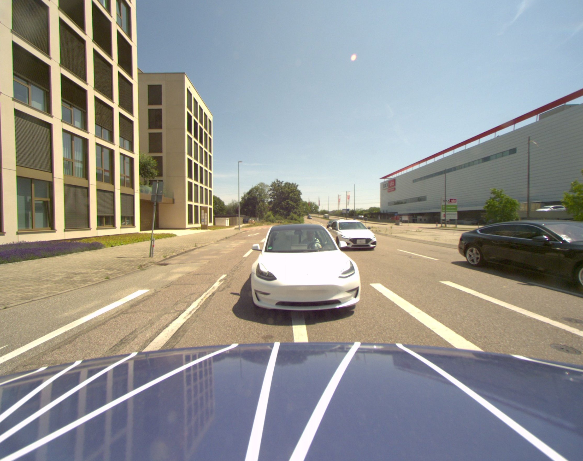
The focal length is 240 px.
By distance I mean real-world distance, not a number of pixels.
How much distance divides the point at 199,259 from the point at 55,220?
1092cm

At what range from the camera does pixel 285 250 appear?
19.9 feet

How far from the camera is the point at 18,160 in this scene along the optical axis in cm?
1181

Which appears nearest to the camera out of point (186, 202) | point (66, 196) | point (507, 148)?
point (66, 196)

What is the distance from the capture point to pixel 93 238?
16.1 metres

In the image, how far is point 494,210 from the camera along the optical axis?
1606 inches

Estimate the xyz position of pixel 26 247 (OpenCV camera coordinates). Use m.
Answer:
(-13.46, 0.89, 11.24)

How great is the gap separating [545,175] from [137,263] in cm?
9077

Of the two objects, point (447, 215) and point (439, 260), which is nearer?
point (439, 260)

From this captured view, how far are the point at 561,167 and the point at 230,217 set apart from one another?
3185 inches

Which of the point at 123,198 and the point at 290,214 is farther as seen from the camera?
the point at 290,214

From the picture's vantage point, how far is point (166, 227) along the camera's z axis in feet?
112

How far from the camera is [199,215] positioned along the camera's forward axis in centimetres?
3964

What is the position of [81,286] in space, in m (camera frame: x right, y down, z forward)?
(-6.02, 1.60, 6.48)

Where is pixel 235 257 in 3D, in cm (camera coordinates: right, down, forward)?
(-271, 125, 1111)

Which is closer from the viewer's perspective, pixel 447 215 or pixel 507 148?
pixel 447 215

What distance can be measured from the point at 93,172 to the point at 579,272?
24.0 metres

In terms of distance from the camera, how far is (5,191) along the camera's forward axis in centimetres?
1112

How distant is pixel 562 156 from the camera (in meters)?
60.3

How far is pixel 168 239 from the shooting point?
19.9 metres

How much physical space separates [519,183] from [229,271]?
92634 millimetres

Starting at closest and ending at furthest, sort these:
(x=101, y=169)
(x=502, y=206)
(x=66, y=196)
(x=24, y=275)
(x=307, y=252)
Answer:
(x=307, y=252), (x=24, y=275), (x=66, y=196), (x=101, y=169), (x=502, y=206)

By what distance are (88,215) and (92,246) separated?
21.5 feet
